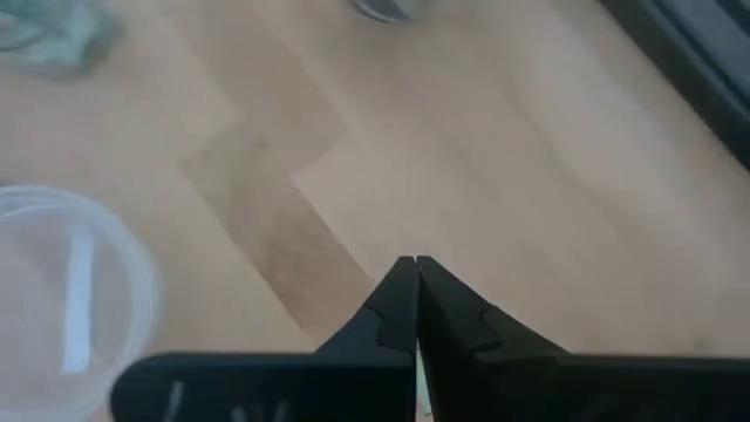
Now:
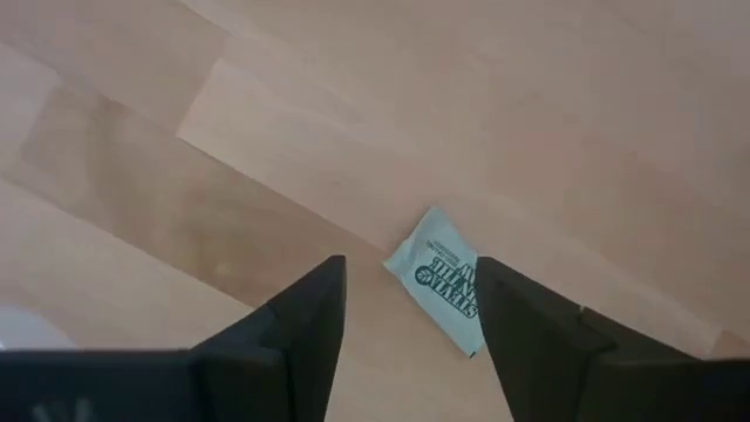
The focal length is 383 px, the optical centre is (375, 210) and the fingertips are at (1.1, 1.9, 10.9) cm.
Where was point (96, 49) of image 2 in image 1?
[270, 110]
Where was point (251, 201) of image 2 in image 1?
[317, 237]
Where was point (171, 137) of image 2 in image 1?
[288, 180]
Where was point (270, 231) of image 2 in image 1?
[321, 262]
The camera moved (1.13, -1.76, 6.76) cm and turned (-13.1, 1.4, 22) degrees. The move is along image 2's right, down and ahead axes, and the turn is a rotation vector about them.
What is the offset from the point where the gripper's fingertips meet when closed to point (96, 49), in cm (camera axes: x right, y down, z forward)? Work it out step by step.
In image 1: (270, 110)
Lens distortion: small
Corrected for the turn = (270, 110) rotated by (13.1, -1.4, -22) degrees = (201, 65)
Shift in x = 201 − 96 = 105 px
Pixels from centre = 201 − 375 = -174 px
Depth = (focal length × move right − pixels from centre × move ahead) / shift = (383 × 1.13 − (-174) × 6.76) / 105 = (432.79 − (-1176.24)) / 105 = 1609.03 / 105 = 15.3 cm
Right of the camera ≈ -11.3 cm
Down from the camera ≈ -6.5 cm
From the fingertips = (right, down, depth) − fingertips = (-11.3, -6.5, 15.3) − (1.1, 1.9, 10.9) = (-12.4, -8.4, 4.4) cm
Between the fingers? no
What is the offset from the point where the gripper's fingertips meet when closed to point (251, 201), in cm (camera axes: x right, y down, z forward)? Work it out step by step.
In image 1: (317, 237)
Lens distortion: small
Corrected for the turn = (317, 237) rotated by (13.1, -1.4, -22) degrees = (305, 173)
Shift in x = 305 − 251 = 54 px
Pixels from centre = 305 − 375 = -70 px
Depth = (focal length × move right − pixels from centre × move ahead) / shift = (383 × 1.13 − (-70) × 6.76) / 54 = (432.79 − (-473.2)) / 54 = 905.99 / 54 = 16.8 cm
Right of the camera = (x − centre x) × depth / focal length = (251 − 375) × 16.8 / 383 = -5.4 cm
Down from the camera = (y − centre y) × depth / focal length = (201 − 210) × 16.8 / 383 = -0.4 cm
From the fingertips = (right, down, depth) − fingertips = (-5.4, -0.4, 16.8) − (1.1, 1.9, 10.9) = (-6.5, -2.3, 5.9) cm
Between the fingers? no
